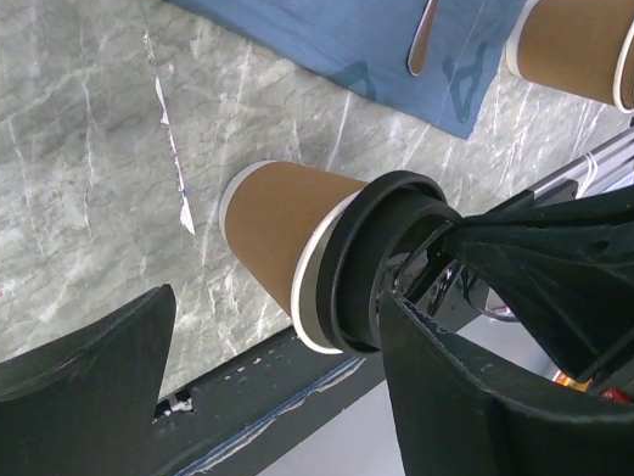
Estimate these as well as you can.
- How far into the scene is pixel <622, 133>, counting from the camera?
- The depth of pixel <622, 133> is 624 millimeters.
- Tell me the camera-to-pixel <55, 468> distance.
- Pixel <55, 468> lies at roughly 76 millimeters from the camera.
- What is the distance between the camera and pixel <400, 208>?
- From the lens, pixel <400, 208> is about 204 millimeters away.
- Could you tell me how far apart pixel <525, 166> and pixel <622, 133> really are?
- distance from pixel <525, 166> to pixel <622, 133> is roughly 237 millimeters
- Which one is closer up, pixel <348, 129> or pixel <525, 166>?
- Looking at pixel <348, 129> and pixel <525, 166>, what sits nearer the lens is pixel <348, 129>.
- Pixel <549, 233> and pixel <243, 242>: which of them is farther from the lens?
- For pixel <549, 233> versus pixel <243, 242>, the deeper object is pixel <243, 242>.
